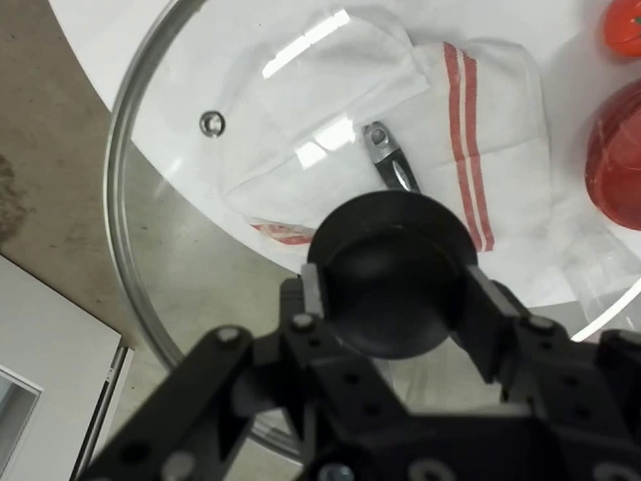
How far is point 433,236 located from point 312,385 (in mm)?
77

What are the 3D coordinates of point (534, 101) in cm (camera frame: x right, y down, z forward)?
(19.7, -12.8, 46.3)

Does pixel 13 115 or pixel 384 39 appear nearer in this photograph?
pixel 384 39

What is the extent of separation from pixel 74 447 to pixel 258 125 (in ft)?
4.329

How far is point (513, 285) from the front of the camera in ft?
2.022

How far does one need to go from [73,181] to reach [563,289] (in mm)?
1242

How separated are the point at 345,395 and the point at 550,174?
1.627 ft

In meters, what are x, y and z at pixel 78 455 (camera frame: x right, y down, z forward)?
(-0.693, 0.615, 1.369)

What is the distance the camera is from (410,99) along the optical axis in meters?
0.449

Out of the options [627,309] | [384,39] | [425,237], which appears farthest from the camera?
[627,309]

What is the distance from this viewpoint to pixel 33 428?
4.246ft

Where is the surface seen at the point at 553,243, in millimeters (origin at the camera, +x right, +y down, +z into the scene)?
(268, 3, 580)

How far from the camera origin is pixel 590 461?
3.01 inches

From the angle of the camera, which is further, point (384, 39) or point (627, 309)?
point (627, 309)

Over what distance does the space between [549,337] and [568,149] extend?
0.444 meters

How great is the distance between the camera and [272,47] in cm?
42.7

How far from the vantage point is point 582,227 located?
564 millimetres

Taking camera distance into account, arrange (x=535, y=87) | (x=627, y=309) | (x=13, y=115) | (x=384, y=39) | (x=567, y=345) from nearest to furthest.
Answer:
(x=567, y=345)
(x=384, y=39)
(x=535, y=87)
(x=627, y=309)
(x=13, y=115)

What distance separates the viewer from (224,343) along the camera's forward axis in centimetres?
11.5

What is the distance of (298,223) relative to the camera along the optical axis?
20.41 inches

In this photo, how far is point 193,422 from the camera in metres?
0.090

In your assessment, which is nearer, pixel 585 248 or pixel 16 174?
pixel 585 248

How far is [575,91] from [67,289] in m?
1.563
